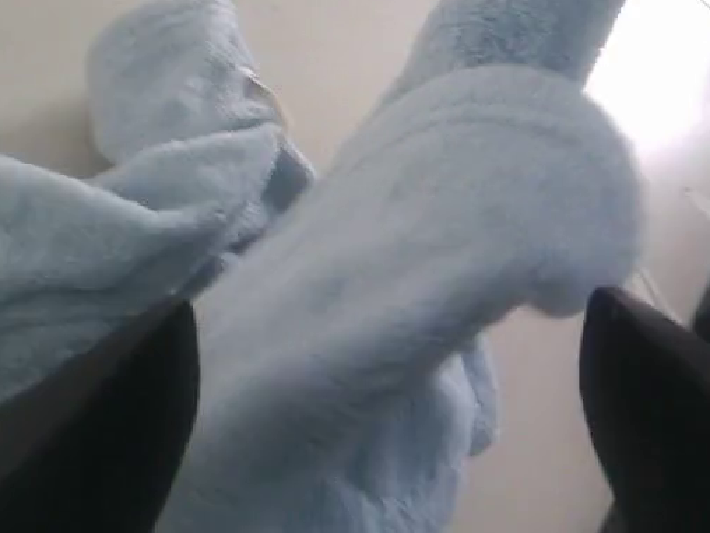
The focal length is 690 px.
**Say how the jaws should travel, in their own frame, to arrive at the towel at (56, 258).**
It's 11.5 centimeters left, 3.3 centimeters down and 11.1 centimeters forward in the gripper's frame.

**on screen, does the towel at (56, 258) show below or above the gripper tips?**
In the image, the towel at (56, 258) is above the gripper tips.

